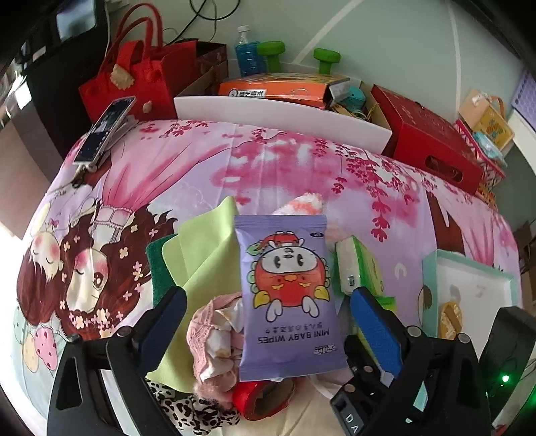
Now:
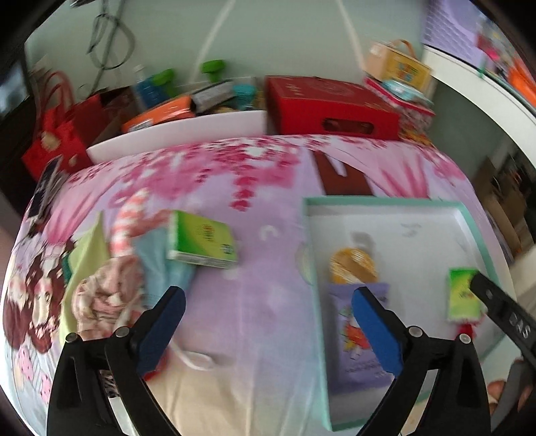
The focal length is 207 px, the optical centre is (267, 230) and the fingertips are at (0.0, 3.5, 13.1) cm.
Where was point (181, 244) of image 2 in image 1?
[363, 280]
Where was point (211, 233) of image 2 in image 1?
[375, 269]
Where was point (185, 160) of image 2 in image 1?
[313, 157]
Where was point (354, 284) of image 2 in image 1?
[451, 333]
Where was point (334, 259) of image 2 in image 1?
[444, 309]
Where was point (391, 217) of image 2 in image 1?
[473, 277]
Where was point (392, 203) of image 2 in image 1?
[478, 266]
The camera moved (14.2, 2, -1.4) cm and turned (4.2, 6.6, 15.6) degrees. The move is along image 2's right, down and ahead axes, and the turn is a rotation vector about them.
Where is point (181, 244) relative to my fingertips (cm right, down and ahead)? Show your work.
In image 1: (363, 280)
Lens distortion: too large to triangulate
Estimated depth ≈ 16.4 cm
Right of the camera ≈ -7.2 cm
Down from the camera ≈ 1.1 cm
Offset = (right, down, depth) - fingertips = (-7.2, 1.1, 16.4) - (0.0, 3.5, 13.1) = (-7.2, -2.4, 3.3) cm
Between the fingers? no
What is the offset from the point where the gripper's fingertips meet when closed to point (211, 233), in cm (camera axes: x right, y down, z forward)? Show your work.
In image 1: (375, 269)
Lens distortion: too large to triangulate
Estimated depth ≈ 19.4 cm
Right of the camera ≈ -5.4 cm
Down from the camera ≈ 0.3 cm
Offset = (right, down, depth) - fingertips = (-5.4, 0.3, 19.4) - (0.0, 3.5, 13.1) = (-5.4, -3.2, 6.3) cm
Between the fingers? no
